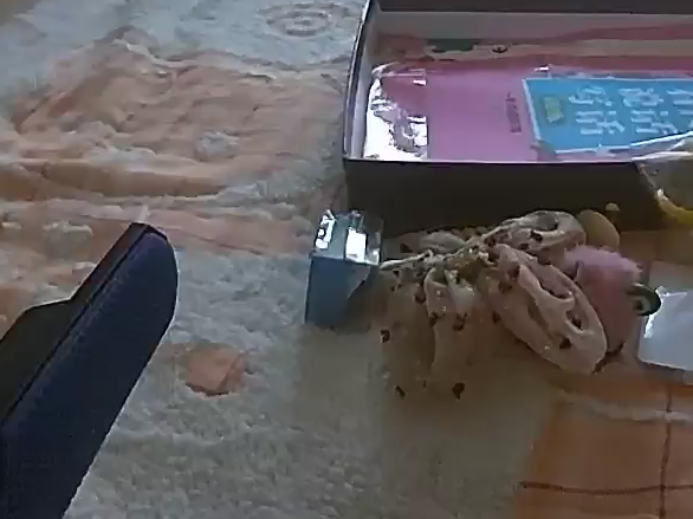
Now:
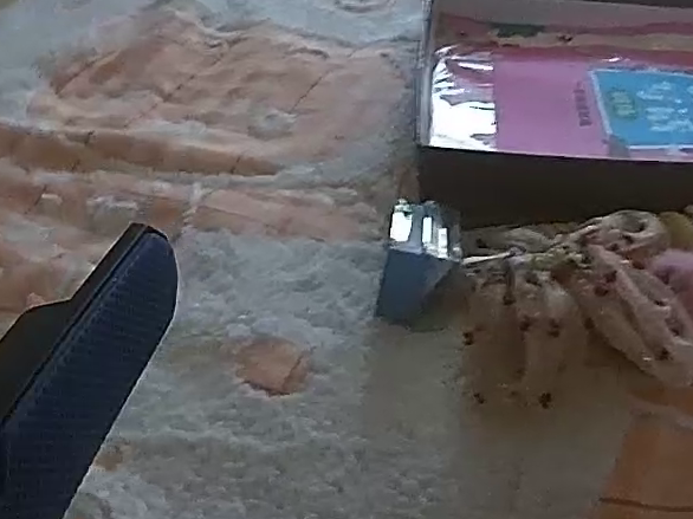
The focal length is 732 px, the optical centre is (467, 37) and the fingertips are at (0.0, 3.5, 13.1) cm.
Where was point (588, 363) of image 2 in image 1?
[499, 355]
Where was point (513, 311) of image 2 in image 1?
[424, 308]
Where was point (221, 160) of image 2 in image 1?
[167, 182]
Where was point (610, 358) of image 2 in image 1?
[518, 349]
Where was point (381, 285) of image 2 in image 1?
[308, 291]
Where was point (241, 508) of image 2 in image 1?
[184, 498]
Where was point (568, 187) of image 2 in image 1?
[491, 191]
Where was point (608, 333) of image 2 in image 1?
[511, 326]
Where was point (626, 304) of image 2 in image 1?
[529, 298]
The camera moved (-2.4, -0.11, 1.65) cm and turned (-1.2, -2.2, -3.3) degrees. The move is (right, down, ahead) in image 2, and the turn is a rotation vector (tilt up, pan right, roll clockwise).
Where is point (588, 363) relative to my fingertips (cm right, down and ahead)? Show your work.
Same point in image 1: (499, 355)
Lens distortion: too large to triangulate
Depth ≈ 22.9 cm
Right of the camera ≈ 4.1 cm
Down from the camera ≈ 11.1 cm
Offset = (right, down, depth) − fingertips = (4.1, 11.1, 22.9) − (0.0, 3.5, 13.1) = (4.1, 7.6, 9.8) cm
Between the fingers? no
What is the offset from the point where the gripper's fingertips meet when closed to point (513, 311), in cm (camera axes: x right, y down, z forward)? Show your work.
Same point in image 1: (424, 308)
Lens distortion: too large to triangulate
Depth ≈ 21.2 cm
Right of the camera ≈ 1.4 cm
Down from the camera ≈ 8.4 cm
Offset = (right, down, depth) − fingertips = (1.4, 8.4, 21.2) − (0.0, 3.5, 13.1) = (1.4, 4.9, 8.1) cm
Between the fingers? no
